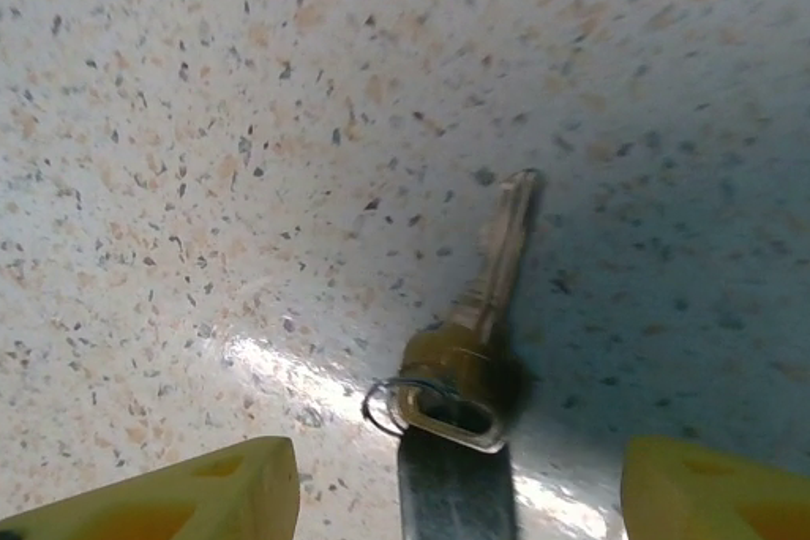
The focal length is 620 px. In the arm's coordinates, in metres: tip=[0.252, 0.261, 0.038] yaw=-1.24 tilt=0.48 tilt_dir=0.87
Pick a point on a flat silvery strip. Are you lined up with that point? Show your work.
Flat silvery strip: at (457, 526)
Going straight down, the gripper lands at: (488, 419)
Offset right in the image ≈ -0.007 m
Offset up in the image ≈ -0.022 m
Image right, in the arm's axes = (cos(yaw), sin(yaw)) = (cos(-1.24), sin(-1.24)) = (0.325, -0.946)
Image up, in the arm's axes = (-sin(yaw), cos(yaw)) = (0.946, 0.325)
Move = offset right · image right + offset up · image up = -0.007 · (0.325, -0.946) + (-0.022) · (0.946, 0.325) = (-0.023, -0.001) m
Target = tip + move = (0.252, 0.261) + (-0.023, -0.001) = (0.229, 0.260) m
Distance to move = √((-0.023)² + (-0.001)²) = 0.023 m
Lined up (within 0.02 m)? 0.023 ≥ 0.02, so no
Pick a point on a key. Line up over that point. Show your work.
Key: at (495, 270)
Going straight down, the gripper lands at: (488, 419)
Offset right in the image ≈ 0.001 m
Offset up in the image ≈ 0.027 m
Image right, in the arm's axes = (cos(yaw), sin(yaw)) = (cos(-1.24), sin(-1.24)) = (0.325, -0.946)
Image up, in the arm's axes = (-sin(yaw), cos(yaw)) = (0.946, 0.325)
Move = offset right · image right + offset up · image up = 0.001 · (0.325, -0.946) + 0.027 · (0.946, 0.325) = (0.026, 0.008) m
Target = tip + move = (0.252, 0.261) + (0.026, 0.008) = (0.278, 0.269) m
Distance to move = √(0.026² + 0.008²) = 0.027 m
Lined up before moving (within 0.02 m)? 0.027 ≥ 0.02, so no
